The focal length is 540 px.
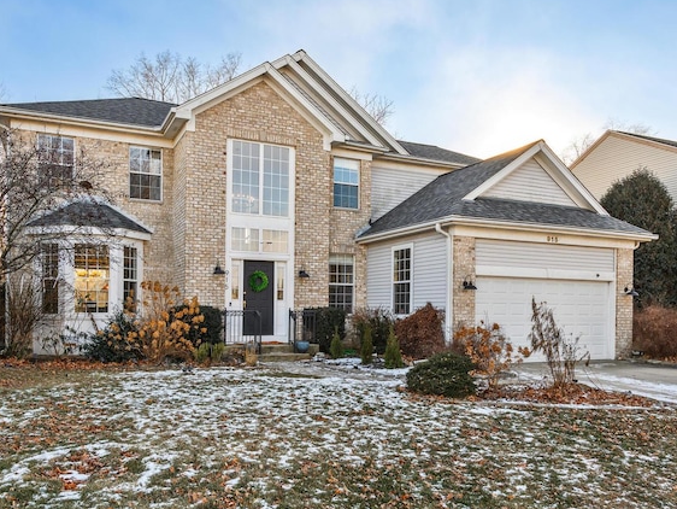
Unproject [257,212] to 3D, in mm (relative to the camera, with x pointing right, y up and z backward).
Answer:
(-2198, 1120, -14614)

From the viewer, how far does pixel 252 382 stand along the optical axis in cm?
905

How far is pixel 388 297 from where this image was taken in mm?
15505

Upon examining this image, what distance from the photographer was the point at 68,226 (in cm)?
1264

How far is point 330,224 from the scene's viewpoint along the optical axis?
1634cm

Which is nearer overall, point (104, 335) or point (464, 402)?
point (464, 402)

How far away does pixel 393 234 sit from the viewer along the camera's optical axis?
14921 millimetres

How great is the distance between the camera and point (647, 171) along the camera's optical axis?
72.0ft

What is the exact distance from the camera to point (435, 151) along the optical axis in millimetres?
20240

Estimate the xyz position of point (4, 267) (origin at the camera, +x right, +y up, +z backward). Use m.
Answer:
(-6.88, -0.26, -11.05)

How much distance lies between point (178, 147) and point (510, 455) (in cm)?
1206

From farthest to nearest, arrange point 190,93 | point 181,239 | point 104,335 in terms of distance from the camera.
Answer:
point 190,93 → point 181,239 → point 104,335

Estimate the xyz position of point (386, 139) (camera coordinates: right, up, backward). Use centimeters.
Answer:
(153, 370, -1753)

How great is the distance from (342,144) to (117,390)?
10.3 meters

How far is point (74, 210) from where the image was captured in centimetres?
1326

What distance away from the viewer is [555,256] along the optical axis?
1420 cm

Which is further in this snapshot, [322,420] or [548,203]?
[548,203]

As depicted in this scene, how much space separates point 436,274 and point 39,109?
11.0m

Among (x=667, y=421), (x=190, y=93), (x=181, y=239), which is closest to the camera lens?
(x=667, y=421)

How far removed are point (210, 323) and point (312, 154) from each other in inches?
225

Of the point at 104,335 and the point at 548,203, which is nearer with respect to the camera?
the point at 104,335

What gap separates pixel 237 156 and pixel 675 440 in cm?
1153

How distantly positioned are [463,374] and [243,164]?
8690 mm
